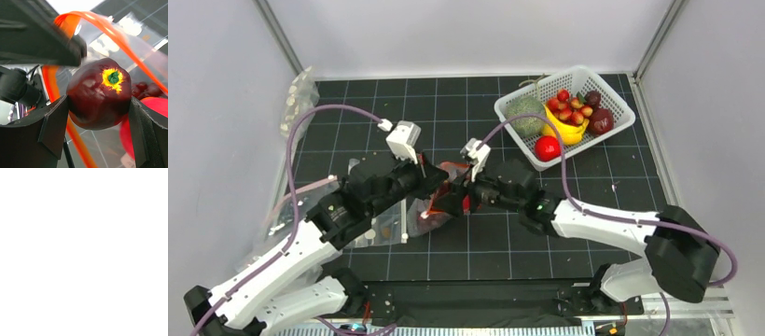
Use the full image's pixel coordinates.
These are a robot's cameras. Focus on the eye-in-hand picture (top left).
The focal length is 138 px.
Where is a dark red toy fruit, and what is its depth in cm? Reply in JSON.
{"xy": [99, 91], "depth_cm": 11.7}
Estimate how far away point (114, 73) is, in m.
0.128
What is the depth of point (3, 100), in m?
0.333
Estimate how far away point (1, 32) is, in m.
0.076
